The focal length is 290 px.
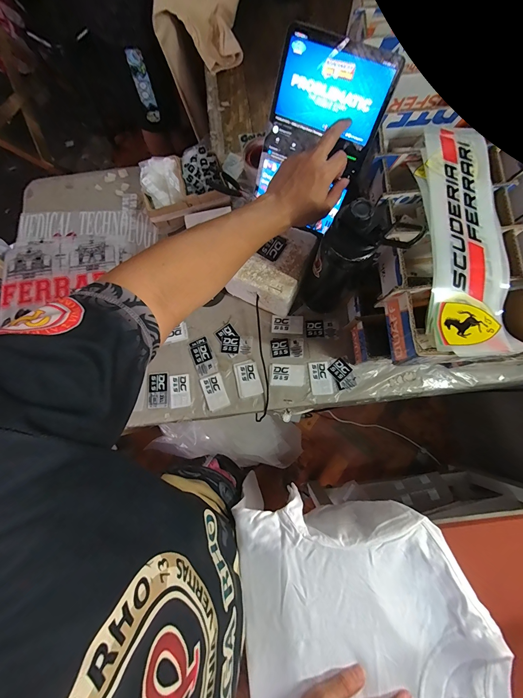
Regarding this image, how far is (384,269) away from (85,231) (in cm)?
64.6

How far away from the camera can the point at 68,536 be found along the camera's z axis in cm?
16.4

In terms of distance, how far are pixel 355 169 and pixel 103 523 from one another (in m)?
0.533

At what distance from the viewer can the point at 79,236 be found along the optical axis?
0.660m

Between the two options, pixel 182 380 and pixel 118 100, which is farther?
pixel 118 100

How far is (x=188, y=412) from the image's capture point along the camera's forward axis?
574 mm

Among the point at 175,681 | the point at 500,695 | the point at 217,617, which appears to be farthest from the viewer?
the point at 500,695

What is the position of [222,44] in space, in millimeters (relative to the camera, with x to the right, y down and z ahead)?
(-103, -798, 756)

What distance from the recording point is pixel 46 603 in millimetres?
145

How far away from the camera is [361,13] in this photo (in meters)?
0.456

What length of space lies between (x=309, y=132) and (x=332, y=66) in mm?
77

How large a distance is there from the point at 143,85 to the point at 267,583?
1361 mm

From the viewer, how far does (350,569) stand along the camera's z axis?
39.7cm

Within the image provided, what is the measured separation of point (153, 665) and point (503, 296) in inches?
19.81

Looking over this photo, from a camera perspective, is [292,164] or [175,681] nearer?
[175,681]

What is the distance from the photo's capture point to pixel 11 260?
64.9cm

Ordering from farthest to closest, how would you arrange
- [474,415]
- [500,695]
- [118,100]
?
[118,100]
[474,415]
[500,695]

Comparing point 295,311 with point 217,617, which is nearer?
point 217,617

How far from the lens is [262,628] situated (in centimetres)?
39.9

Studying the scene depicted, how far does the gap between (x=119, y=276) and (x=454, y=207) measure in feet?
1.385

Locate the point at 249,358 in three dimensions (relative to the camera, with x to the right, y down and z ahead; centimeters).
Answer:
(-2.5, 1.9, 59.2)

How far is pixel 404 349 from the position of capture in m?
0.386

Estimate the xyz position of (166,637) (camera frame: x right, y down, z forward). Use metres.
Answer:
(-0.069, 0.208, 0.209)
